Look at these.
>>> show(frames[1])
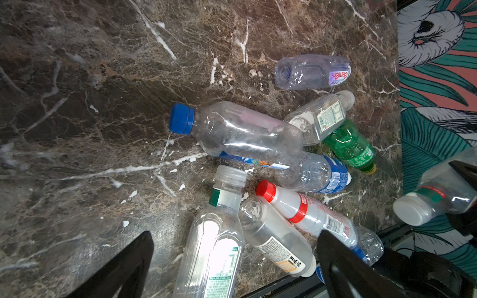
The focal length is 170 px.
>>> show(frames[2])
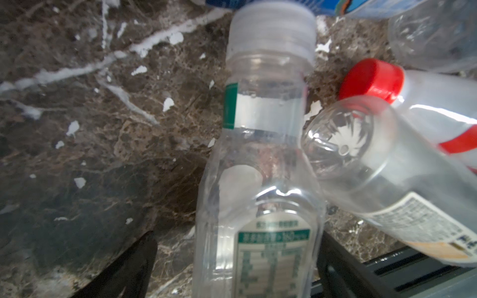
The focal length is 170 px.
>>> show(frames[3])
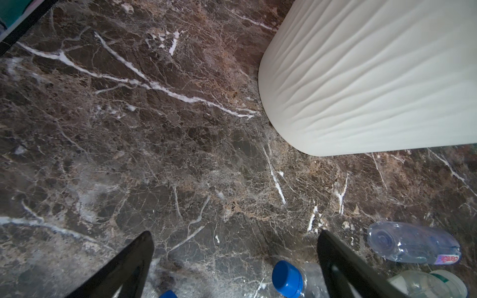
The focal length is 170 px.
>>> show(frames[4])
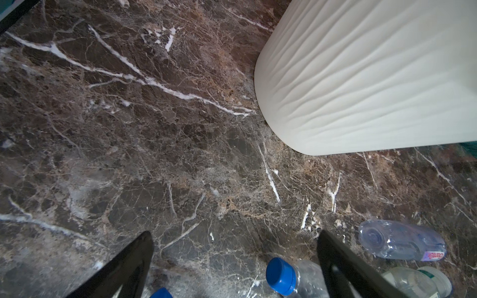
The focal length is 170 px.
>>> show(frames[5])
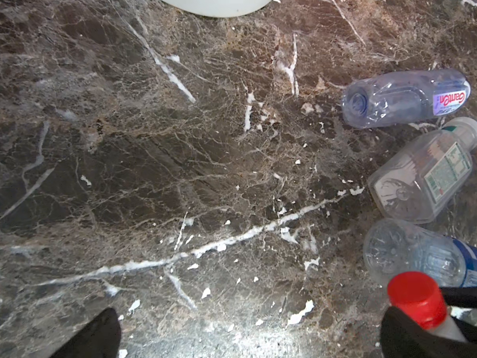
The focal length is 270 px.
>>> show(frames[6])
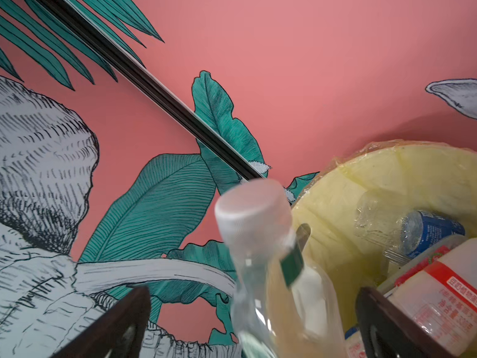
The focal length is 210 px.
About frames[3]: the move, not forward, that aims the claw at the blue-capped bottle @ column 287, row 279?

right 2.4 inches, down 4.7 inches

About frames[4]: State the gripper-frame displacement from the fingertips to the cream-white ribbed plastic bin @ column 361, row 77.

right 4.1 inches, up 2.8 inches, forward 3.1 inches

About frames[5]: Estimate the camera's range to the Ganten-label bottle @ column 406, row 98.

approximately 10.9 inches

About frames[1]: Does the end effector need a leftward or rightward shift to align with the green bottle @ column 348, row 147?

right

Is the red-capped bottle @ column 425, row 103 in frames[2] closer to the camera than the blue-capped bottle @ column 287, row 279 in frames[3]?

yes

